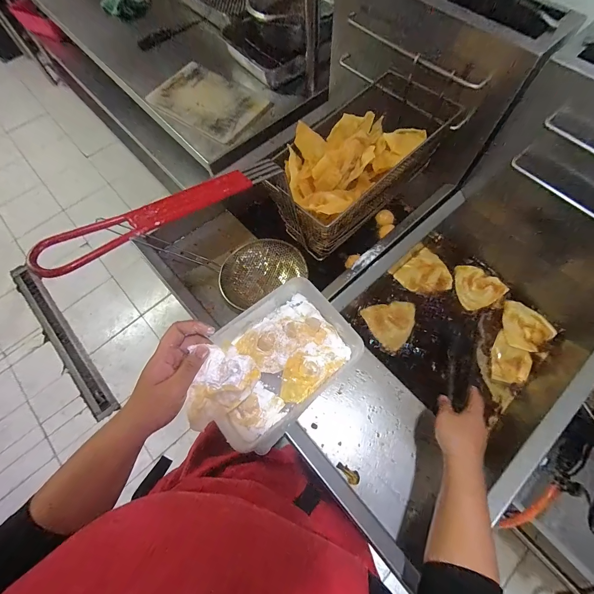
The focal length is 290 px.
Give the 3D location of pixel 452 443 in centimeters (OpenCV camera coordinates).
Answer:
(21.9, 20.6, 40.9)

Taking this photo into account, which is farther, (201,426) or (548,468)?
(548,468)

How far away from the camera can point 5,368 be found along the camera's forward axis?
1321 mm

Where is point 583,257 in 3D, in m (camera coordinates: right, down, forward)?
(0.585, -0.081, 0.595)

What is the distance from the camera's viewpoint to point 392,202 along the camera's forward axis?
0.79 metres

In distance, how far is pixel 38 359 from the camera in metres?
1.36

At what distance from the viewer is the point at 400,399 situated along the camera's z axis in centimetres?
55.7

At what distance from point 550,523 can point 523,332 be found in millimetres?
428

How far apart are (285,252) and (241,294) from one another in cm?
13.7

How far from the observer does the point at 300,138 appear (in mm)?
473

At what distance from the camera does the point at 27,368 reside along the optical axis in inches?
52.81

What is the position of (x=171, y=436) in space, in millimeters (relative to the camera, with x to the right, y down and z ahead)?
(-479, 532, 1110)

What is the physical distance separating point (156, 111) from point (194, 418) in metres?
0.82

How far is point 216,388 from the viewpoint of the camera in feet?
1.09

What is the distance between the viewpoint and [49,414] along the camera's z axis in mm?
1295

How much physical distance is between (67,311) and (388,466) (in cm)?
159.2

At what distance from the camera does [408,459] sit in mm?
512

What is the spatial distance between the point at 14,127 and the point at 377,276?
262.4 centimetres

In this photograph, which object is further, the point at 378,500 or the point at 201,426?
the point at 378,500

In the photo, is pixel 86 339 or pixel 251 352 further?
pixel 86 339

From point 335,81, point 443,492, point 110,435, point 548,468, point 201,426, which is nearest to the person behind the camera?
point 110,435

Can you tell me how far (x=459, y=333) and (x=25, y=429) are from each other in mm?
1732

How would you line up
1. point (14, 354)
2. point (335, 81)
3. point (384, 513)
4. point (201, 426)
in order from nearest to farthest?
point (201, 426)
point (384, 513)
point (335, 81)
point (14, 354)
